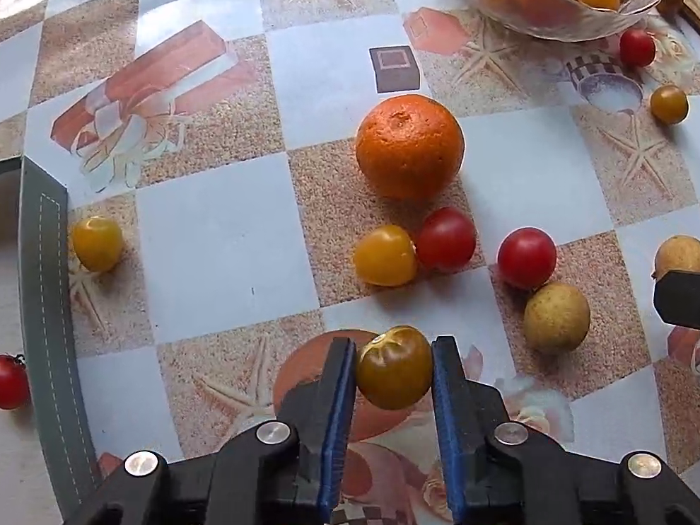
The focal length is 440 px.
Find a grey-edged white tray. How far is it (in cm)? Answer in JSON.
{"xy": [43, 292], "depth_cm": 12.0}
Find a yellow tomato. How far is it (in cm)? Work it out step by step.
Location: (385, 254)
Edges: (352, 264), (415, 251)
Size in the image = sqrt((415 - 352)^2 + (264 - 251)^2) = 64 px
Actual size ≈ 2.2 cm
Distance = focal length * actual size / size in the image = 440 * 2.2 / 64 = 15.1 cm
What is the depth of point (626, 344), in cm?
16.6
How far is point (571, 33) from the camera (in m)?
0.172
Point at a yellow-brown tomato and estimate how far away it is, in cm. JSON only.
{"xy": [393, 367], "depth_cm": 10.9}
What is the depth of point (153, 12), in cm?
17.6
